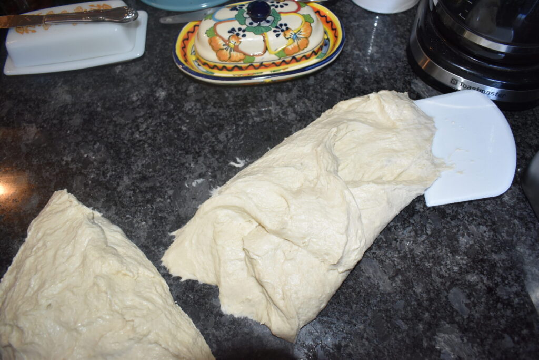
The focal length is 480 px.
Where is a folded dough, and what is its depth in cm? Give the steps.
Location: (307, 210)
Opposite edges: (218, 285), (423, 113)
Span in pixels = √((423 − 218)² + (285 − 113)²) = 268 px
Physical span ≈ 25.8 cm
Depth = focal length × physical span / span in pixels = 480 × 25.8 / 268 = 46.2 cm
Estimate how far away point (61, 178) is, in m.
0.54
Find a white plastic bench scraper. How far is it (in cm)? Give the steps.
Location: (469, 147)
Opposite edges: (462, 90), (476, 198)
Span in pixels = √((476 − 462)² + (198 − 90)²) = 109 px
Physical span ≈ 11.3 cm
Depth = focal length × physical span / span in pixels = 480 × 11.3 / 109 = 49.8 cm
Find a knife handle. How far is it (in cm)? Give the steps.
Location: (94, 16)
Opposite edges: (43, 19), (137, 14)
Span in pixels = √((137 − 43)² + (19 − 14)²) = 94 px
Physical span ≈ 11.7 cm
Depth = focal length × physical span / span in pixels = 480 × 11.7 / 94 = 59.7 cm
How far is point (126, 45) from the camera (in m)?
0.62
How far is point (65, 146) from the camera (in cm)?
56.1
